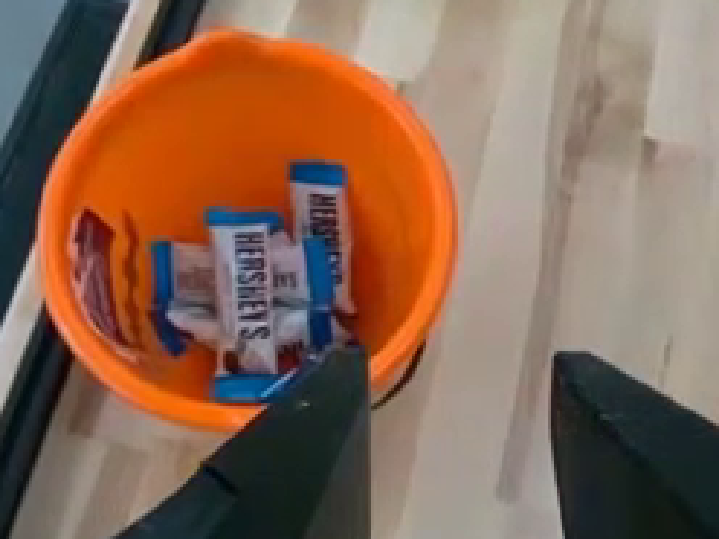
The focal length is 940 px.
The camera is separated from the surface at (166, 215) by 47 cm.
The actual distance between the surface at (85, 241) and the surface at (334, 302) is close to 13 cm.
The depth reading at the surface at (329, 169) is 47 cm.
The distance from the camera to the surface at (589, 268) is 52 cm.
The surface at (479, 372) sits 50 cm from the camera.
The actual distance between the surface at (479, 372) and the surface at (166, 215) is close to 18 cm.
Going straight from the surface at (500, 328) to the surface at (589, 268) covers 6 cm.
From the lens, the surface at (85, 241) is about 40 cm away.
